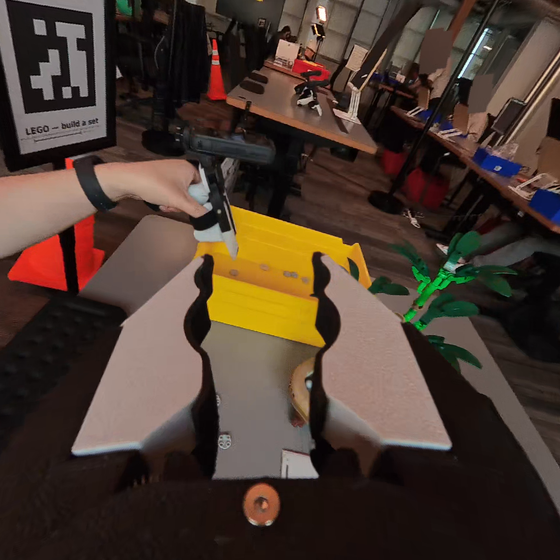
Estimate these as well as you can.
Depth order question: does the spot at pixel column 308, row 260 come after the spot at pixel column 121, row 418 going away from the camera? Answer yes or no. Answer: Yes
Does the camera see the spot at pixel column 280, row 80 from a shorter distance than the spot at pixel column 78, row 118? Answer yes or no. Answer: No
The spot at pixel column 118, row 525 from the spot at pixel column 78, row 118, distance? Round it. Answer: My estimate is 76 centimetres.
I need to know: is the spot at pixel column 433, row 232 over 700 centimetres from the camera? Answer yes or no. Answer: No
